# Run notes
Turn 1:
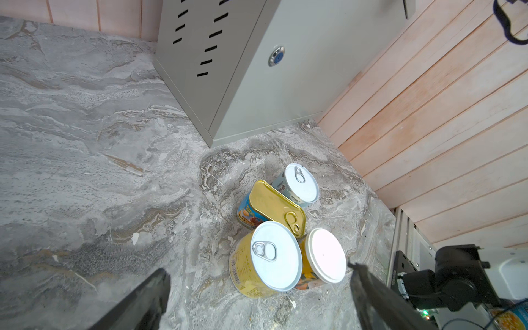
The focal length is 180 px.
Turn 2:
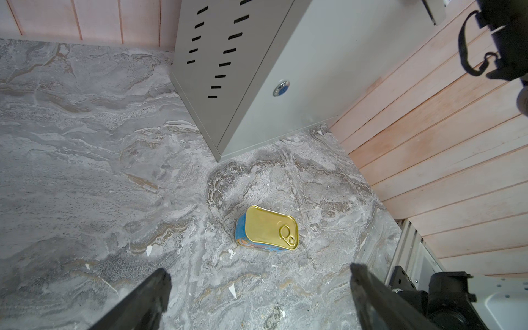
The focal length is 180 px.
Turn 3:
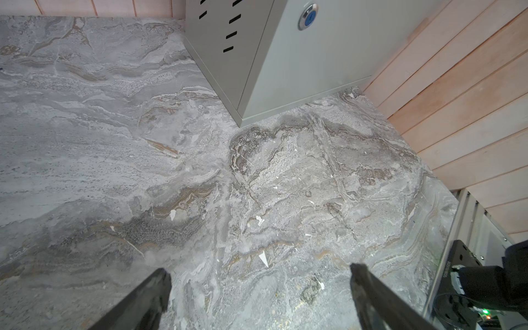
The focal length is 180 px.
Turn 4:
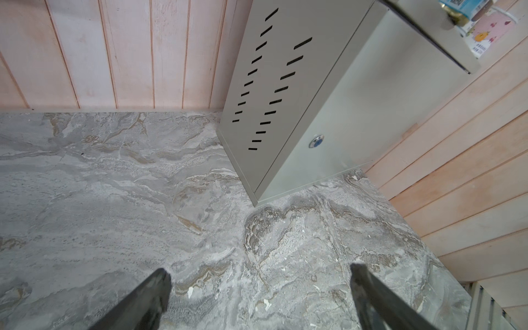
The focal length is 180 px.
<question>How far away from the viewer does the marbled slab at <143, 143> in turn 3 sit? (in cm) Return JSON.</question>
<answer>{"result_cm": 26.2}</answer>
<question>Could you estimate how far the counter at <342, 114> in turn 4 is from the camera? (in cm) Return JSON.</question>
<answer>{"result_cm": 26.9}</answer>
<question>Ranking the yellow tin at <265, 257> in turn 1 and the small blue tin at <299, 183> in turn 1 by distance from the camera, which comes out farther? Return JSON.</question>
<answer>{"result": "small blue tin"}</answer>
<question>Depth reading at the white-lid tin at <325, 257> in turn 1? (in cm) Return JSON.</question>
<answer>{"result_cm": 24.3}</answer>
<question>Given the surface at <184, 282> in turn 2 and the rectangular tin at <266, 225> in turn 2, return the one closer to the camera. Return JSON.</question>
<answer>{"result": "surface at <184, 282> in turn 2"}</answer>
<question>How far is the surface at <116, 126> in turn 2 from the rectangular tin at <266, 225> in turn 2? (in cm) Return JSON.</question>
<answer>{"result_cm": 28.8}</answer>
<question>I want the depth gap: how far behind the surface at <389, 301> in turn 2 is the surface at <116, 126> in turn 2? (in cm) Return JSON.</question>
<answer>{"result_cm": 23.4}</answer>
